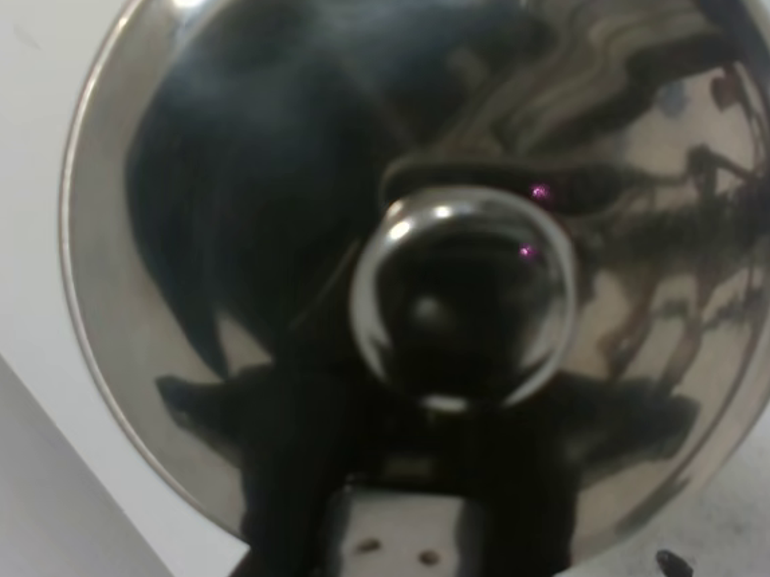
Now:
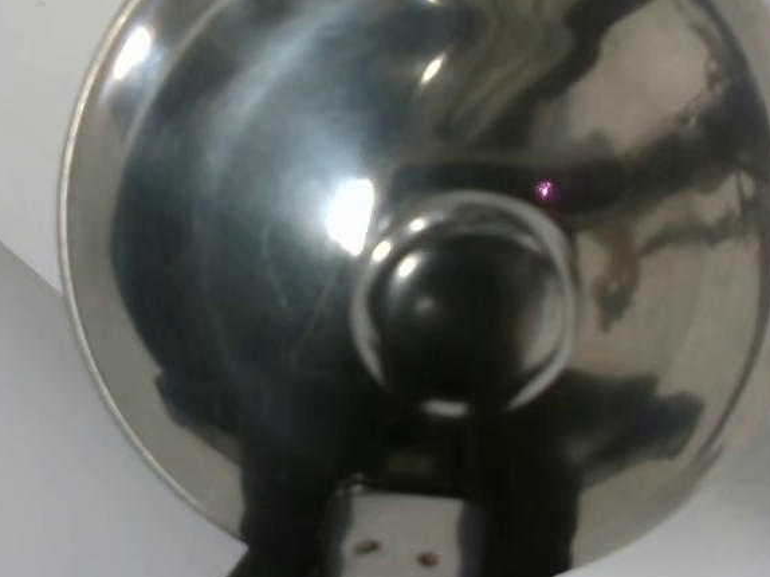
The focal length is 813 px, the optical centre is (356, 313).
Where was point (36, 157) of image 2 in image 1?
out of view
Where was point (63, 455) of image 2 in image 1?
out of view
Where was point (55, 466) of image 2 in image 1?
out of view
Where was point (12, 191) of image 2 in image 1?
out of view
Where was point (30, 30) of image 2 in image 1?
out of view
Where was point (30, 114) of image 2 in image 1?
out of view
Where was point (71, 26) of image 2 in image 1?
out of view
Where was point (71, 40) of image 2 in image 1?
out of view
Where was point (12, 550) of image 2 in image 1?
out of view
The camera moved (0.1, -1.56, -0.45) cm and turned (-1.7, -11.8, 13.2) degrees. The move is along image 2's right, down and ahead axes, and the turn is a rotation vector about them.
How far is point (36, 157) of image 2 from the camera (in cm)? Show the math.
Same point in image 1: out of view, so can't triangulate
Depth ≈ 35.4 cm
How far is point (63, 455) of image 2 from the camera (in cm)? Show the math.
Same point in image 1: out of view, so can't triangulate
Depth ≈ 38.8 cm
